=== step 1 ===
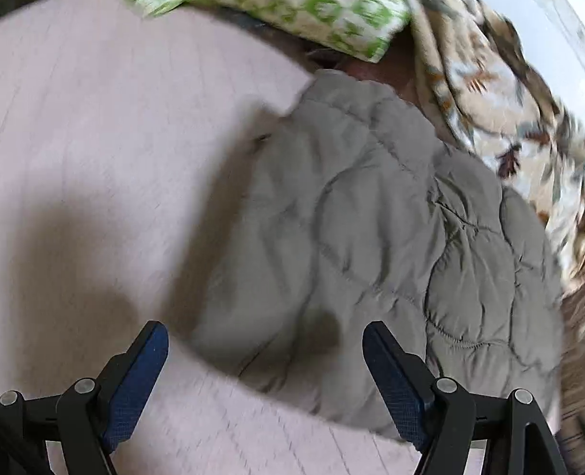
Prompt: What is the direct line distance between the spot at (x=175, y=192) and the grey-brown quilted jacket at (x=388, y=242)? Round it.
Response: 15 cm

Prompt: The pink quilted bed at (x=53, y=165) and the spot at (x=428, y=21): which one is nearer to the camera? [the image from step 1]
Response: the pink quilted bed at (x=53, y=165)

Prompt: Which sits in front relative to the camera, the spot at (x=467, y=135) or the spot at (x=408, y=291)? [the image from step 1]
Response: the spot at (x=408, y=291)

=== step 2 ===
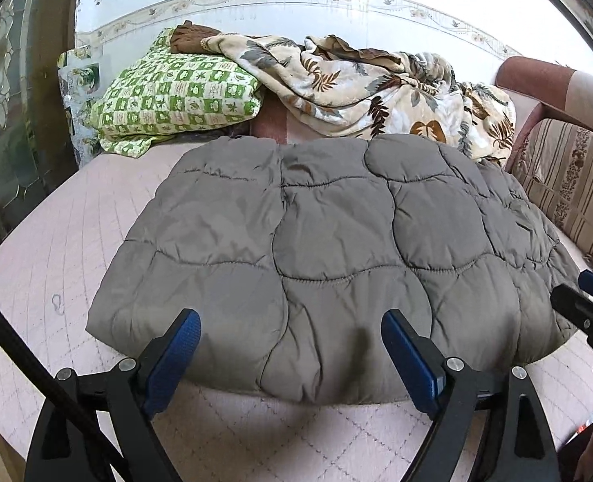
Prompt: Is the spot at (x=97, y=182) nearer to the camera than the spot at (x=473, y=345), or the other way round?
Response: the spot at (x=473, y=345)

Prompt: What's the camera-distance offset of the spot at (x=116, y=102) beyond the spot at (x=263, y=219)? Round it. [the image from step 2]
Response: 28 cm

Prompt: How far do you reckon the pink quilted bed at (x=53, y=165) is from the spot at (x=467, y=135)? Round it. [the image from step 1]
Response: 52 cm

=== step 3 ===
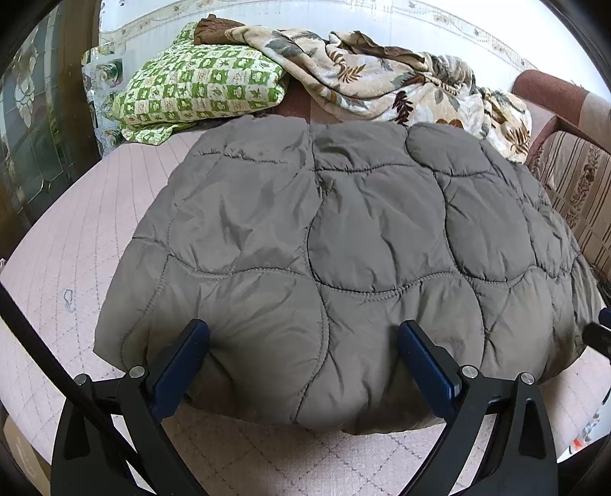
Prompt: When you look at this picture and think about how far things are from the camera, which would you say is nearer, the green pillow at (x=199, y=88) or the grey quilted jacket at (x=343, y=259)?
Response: the grey quilted jacket

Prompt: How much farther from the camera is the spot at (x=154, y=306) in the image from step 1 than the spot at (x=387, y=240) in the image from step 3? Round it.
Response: 3 cm

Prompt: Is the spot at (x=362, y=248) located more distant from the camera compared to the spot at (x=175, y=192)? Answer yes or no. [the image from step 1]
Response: no

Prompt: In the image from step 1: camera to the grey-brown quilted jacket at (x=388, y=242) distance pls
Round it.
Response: 17 cm

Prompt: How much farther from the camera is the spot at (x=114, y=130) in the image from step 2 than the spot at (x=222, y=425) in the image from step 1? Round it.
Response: 37 cm

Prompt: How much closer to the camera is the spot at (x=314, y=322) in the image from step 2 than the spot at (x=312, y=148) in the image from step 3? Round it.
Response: 5 cm

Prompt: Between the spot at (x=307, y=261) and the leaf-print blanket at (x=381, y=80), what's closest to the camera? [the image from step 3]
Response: the spot at (x=307, y=261)

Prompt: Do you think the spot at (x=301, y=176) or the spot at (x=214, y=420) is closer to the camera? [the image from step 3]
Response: the spot at (x=214, y=420)

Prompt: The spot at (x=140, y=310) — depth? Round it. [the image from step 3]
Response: 10 cm

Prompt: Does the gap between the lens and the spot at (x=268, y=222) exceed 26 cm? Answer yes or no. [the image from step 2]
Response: no

